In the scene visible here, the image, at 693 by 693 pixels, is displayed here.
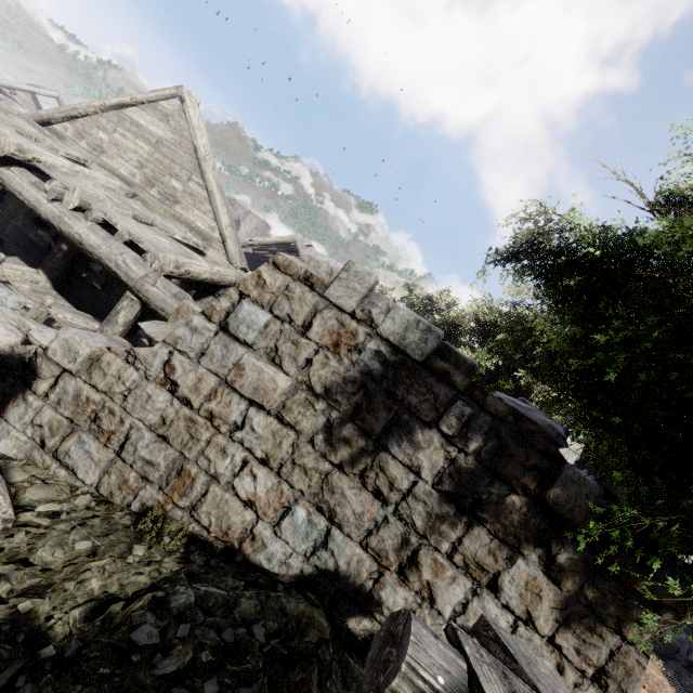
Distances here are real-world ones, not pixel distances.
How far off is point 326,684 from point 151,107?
489 inches

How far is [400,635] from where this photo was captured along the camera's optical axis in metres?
1.22

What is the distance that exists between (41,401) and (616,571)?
5548mm

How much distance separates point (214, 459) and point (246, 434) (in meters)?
0.40

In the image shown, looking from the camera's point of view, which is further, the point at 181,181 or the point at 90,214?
the point at 181,181

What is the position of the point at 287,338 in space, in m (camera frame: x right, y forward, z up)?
(-0.58, 3.43, 0.08)

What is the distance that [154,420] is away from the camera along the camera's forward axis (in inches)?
138

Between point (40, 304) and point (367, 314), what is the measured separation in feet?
21.3

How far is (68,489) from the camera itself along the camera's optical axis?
11.2 ft

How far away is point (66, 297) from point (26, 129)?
167 inches

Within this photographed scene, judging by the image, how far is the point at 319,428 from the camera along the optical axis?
10.8 feet

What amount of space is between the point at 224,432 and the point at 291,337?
115cm

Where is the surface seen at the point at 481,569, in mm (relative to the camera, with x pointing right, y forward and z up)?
(1166, 2996, -1924)

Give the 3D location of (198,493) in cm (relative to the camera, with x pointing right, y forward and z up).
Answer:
(-144, 337, -143)

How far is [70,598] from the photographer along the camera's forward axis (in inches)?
91.7

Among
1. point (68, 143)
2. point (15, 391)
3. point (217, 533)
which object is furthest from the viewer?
point (68, 143)

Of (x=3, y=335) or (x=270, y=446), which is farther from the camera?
(x=3, y=335)

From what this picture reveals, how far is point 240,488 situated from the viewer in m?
3.33

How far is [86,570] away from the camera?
2.57m

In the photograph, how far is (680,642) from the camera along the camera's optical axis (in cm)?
910

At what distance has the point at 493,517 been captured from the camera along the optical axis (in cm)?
302

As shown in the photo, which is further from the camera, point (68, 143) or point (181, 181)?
point (68, 143)

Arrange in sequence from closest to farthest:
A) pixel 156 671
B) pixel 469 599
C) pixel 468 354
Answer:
1. pixel 156 671
2. pixel 469 599
3. pixel 468 354
